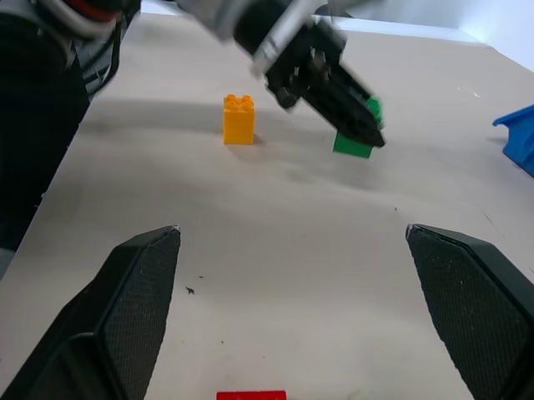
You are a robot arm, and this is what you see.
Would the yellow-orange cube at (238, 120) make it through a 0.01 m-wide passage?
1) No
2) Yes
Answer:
1) No
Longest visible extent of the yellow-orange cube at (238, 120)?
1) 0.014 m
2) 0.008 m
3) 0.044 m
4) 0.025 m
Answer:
3) 0.044 m
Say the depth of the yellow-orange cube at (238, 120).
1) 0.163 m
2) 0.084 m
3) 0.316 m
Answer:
3) 0.316 m
